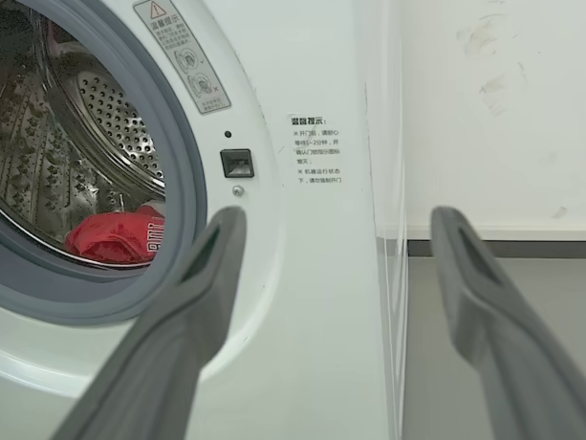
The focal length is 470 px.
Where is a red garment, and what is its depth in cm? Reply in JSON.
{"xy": [115, 238], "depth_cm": 50.7}
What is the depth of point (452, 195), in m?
0.97
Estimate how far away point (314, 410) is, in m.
0.43
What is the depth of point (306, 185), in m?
0.32
